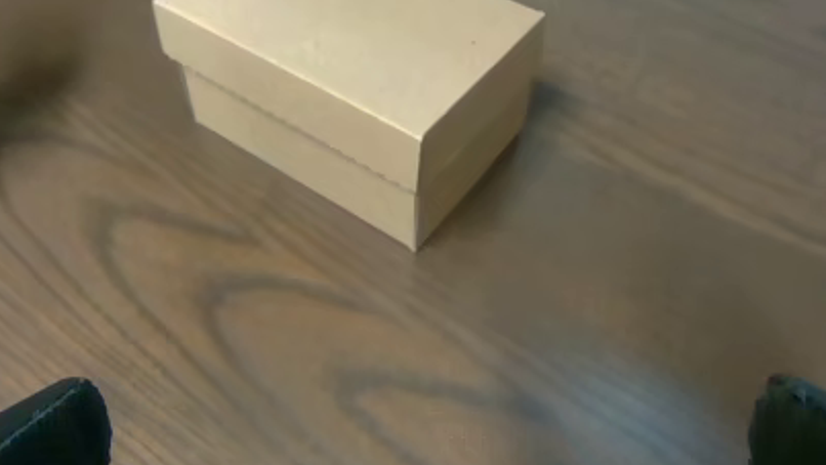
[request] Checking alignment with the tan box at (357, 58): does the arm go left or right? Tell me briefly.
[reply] Left, that's it.
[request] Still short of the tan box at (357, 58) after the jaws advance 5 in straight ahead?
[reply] Yes
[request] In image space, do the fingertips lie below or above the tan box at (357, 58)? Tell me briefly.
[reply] In the frame, the fingertips are below the tan box at (357, 58).
